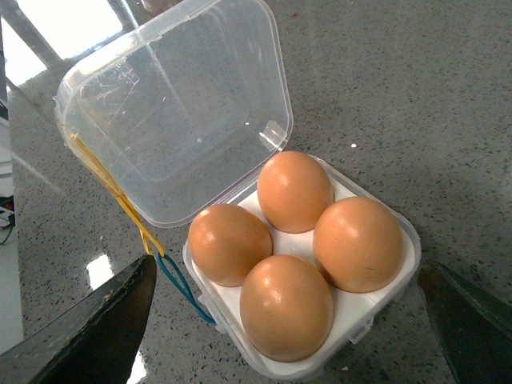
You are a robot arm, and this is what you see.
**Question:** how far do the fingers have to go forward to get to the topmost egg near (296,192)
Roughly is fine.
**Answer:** about 0.08 metres

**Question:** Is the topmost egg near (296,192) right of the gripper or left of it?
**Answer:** right

